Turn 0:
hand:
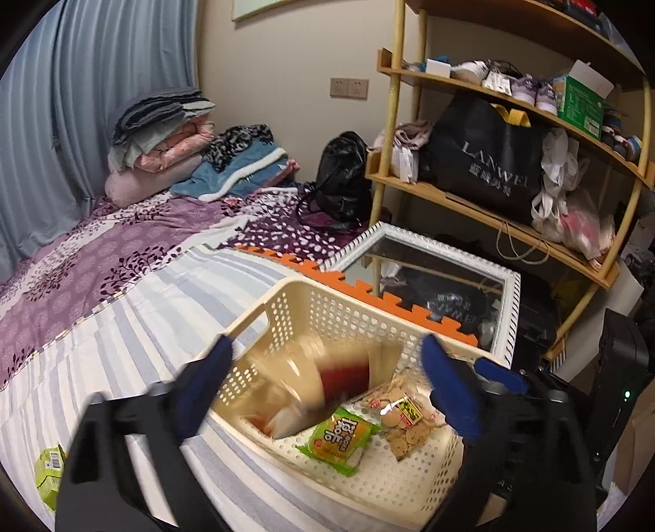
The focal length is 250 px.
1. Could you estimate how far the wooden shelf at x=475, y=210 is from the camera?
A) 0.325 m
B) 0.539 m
B
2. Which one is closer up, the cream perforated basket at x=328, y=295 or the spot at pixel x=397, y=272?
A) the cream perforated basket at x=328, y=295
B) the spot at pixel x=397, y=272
A
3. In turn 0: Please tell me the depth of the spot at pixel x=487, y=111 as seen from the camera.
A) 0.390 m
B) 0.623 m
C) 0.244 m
A
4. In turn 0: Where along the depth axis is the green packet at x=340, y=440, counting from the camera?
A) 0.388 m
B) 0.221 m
B
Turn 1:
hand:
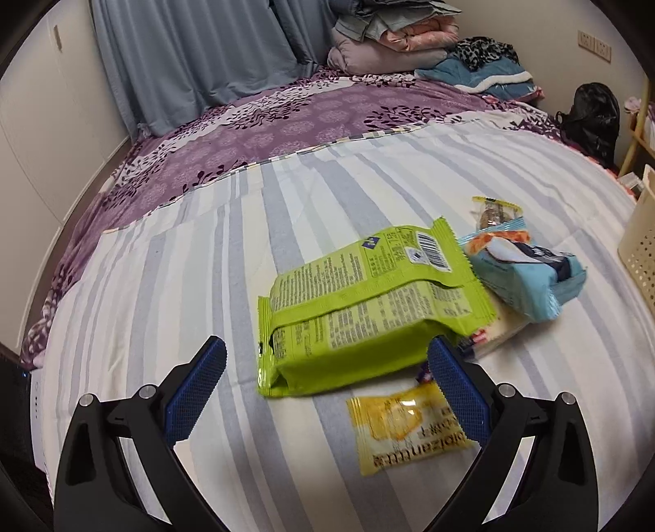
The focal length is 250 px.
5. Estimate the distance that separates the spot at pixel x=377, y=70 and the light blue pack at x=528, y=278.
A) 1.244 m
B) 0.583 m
A
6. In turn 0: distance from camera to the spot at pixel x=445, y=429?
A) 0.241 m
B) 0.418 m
A
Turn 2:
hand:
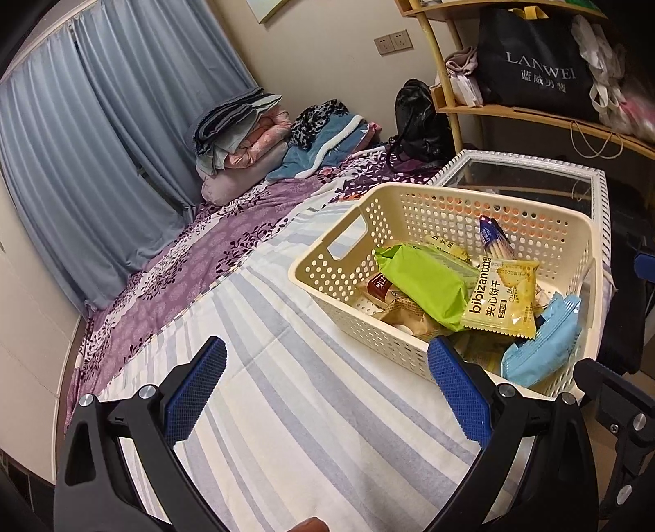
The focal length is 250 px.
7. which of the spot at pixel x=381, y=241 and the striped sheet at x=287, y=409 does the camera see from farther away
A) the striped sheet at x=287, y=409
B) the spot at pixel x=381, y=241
B
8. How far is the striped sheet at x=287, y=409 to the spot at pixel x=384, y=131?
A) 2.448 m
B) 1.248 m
B
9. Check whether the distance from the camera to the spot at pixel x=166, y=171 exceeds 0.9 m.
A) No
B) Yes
B
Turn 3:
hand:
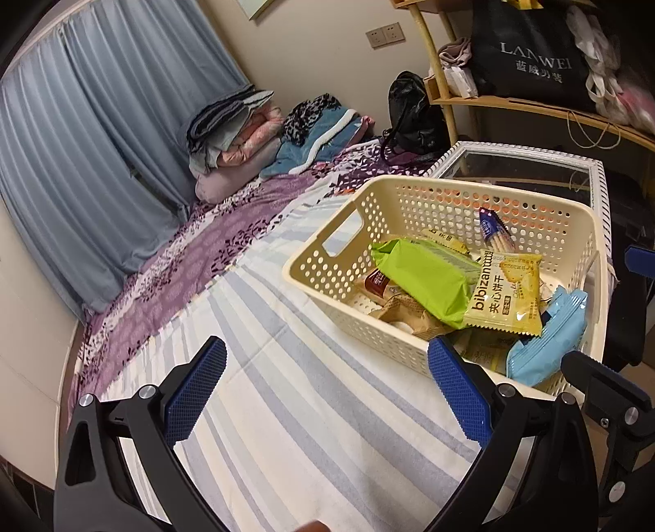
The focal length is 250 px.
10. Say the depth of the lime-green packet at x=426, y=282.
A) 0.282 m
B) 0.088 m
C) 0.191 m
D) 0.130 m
C
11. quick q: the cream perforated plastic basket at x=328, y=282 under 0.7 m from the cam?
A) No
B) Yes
B
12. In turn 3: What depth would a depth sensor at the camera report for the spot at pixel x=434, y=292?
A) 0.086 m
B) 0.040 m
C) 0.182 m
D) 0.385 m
C
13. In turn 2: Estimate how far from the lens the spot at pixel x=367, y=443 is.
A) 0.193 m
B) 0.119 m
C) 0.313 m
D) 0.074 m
A
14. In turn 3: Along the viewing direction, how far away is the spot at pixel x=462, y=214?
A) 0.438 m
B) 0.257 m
B
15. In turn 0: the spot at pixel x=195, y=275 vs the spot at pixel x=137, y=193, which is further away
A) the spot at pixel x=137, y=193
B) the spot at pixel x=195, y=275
A
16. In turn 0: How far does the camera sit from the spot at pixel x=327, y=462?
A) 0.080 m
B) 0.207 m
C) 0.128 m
B
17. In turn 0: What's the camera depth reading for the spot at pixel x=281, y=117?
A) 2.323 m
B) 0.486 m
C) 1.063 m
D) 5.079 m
C
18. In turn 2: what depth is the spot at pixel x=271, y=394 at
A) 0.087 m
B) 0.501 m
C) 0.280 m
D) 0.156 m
C
